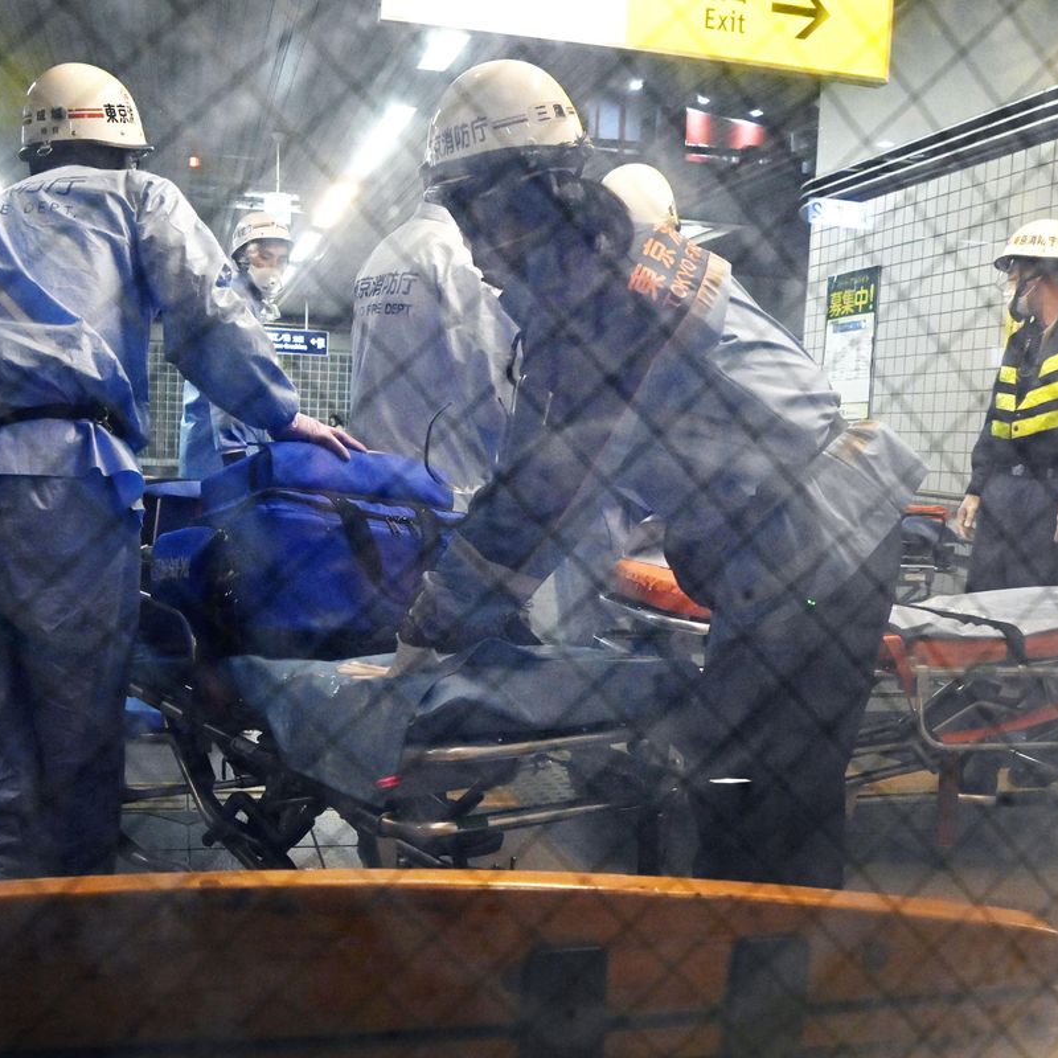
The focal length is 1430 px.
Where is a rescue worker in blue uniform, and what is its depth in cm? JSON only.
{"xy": [675, 454], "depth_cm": 223.1}
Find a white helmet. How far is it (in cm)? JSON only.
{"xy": [499, 117], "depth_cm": 220.0}
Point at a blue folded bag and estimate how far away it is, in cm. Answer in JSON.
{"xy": [306, 550], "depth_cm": 239.3}
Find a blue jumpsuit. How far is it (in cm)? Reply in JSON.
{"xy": [48, 503], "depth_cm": 248.9}
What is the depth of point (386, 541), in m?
2.443
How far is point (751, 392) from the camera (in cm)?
221.1
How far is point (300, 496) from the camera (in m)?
2.404
